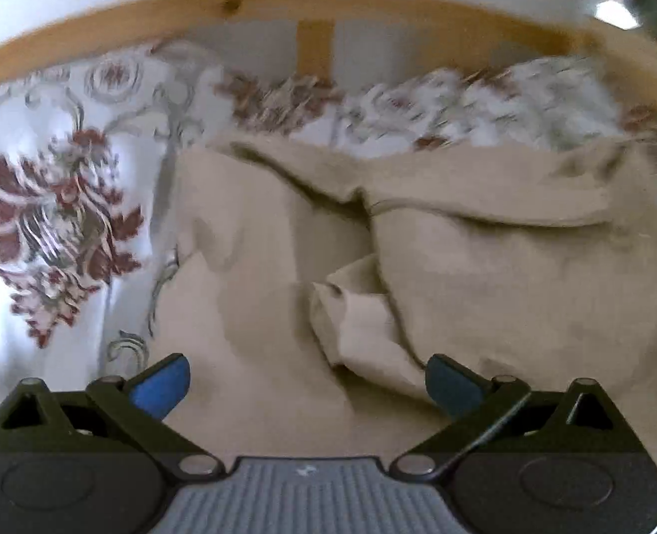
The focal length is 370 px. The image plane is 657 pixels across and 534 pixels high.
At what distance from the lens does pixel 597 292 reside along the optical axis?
0.221 meters

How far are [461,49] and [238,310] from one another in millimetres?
511

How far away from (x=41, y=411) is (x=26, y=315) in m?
0.157

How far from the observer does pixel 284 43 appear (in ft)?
1.349

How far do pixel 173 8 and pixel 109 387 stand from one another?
440 millimetres

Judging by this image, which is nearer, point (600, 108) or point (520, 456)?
point (520, 456)

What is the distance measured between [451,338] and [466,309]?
2.1 cm

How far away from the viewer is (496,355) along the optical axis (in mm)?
184

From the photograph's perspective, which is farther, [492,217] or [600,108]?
[600,108]

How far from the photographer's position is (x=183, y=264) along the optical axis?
0.773 ft

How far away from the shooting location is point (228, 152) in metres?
0.280

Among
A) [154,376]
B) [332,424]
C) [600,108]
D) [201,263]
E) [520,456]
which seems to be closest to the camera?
[520,456]

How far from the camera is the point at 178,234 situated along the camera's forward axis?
0.852 feet

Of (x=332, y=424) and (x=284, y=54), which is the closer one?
(x=332, y=424)

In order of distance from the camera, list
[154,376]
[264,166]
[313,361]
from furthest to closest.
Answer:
[264,166] → [313,361] → [154,376]

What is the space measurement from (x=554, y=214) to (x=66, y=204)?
368 millimetres

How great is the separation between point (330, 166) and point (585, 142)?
1.096ft

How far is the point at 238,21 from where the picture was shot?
0.371 metres

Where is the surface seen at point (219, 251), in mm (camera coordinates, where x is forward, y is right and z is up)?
(239, -73, 10)

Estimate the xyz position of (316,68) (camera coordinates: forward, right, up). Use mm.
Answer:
(444, -13, 264)

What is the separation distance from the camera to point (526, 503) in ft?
0.146

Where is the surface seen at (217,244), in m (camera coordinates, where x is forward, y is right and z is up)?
(0.242, -0.075, 0.015)

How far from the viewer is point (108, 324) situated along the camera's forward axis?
0.633ft
